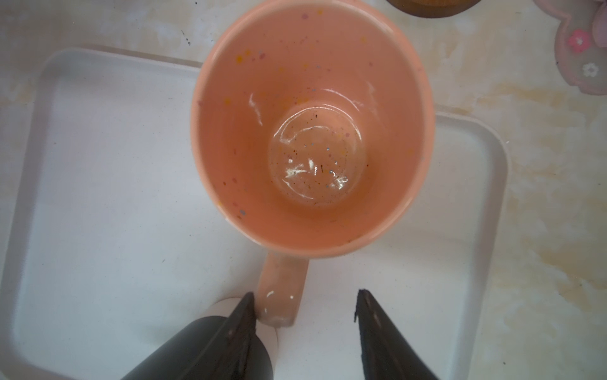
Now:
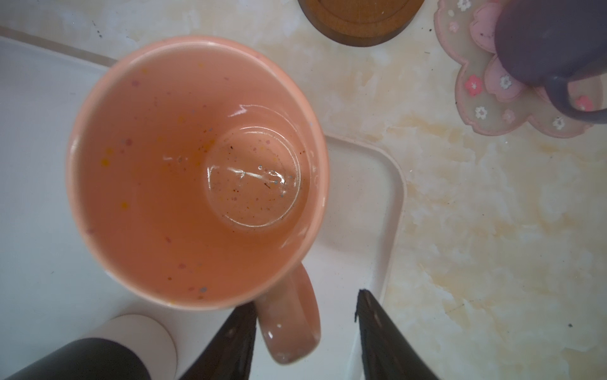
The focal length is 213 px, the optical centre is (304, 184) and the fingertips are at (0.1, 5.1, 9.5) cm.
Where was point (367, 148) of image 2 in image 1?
[461, 121]
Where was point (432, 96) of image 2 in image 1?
[527, 59]
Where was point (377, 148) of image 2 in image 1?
[473, 119]
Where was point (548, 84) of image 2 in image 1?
out of view
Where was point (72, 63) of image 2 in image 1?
[168, 69]
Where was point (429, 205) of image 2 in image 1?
[531, 178]
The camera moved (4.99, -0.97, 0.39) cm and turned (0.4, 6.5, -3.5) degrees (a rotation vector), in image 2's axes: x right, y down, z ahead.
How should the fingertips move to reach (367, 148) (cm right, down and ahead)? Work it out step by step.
In image 1: (461, 121)
Lens distortion: small
With the camera's turn undone = (461, 121) rotated by (-0.4, -6.5, 3.5) degrees = (429, 135)
Parallax in x = 429 - 367 = 62 px
Pixels from centre = 429 - 304 = 125 px
Depth = (focal length * move right - pixels from centre * move ahead) / parallax = (213 * 4.99 - 125 * 0.39) / 62 = (1062.87 - 48.75) / 62 = 1014.12 / 62 = 16.4 cm
Right of the camera ≈ 4.8 cm
Down from the camera ≈ -2.5 cm
From the fingertips = (right, down, depth) - fingertips = (4.8, -2.5, 16.4) - (0.1, 5.1, 9.5) = (4.7, -7.6, 6.9) cm
Between the fingers? no
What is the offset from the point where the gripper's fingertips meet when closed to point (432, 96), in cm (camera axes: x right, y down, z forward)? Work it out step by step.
In image 1: (527, 59)
Lens distortion: small
With the camera's turn undone = (527, 59) rotated by (-0.4, -6.5, 3.5) degrees = (487, 85)
Parallax in x = 487 - 432 = 55 px
Pixels from centre = 487 - 304 = 183 px
Depth = (focal length * move right - pixels from centre * move ahead) / parallax = (213 * 4.99 - 183 * 0.39) / 55 = (1062.87 - 71.37) / 55 = 991.5 / 55 = 18.0 cm
Right of the camera ≈ 10.8 cm
Down from the camera ≈ -6.9 cm
From the fingertips = (right, down, depth) - fingertips = (10.8, -6.9, 18.0) - (0.1, 5.1, 9.5) = (10.7, -12.0, 8.5) cm
Between the fingers? no
